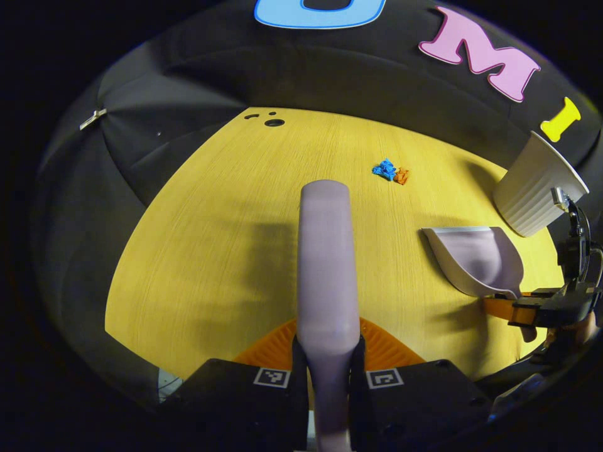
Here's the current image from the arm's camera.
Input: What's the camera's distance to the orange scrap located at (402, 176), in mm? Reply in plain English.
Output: The orange scrap located at (402, 176) sits 346 millimetres from the camera.
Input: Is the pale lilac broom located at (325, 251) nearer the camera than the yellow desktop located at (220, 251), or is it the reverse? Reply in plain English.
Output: Of the pale lilac broom located at (325, 251) and the yellow desktop located at (220, 251), the shallower in depth is the pale lilac broom.
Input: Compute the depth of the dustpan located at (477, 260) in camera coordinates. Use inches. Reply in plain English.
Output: The depth of the dustpan located at (477, 260) is 9.7 inches.
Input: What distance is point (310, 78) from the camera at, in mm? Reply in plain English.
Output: In camera coordinates, point (310, 78) has a depth of 395 millimetres.
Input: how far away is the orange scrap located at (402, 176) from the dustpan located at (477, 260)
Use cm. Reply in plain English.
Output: In the real scene, the dustpan located at (477, 260) and the orange scrap located at (402, 176) are separated by 23.5 centimetres, point to point.
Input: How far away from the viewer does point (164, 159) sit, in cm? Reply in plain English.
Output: The camera is separated from point (164, 159) by 45.5 centimetres.
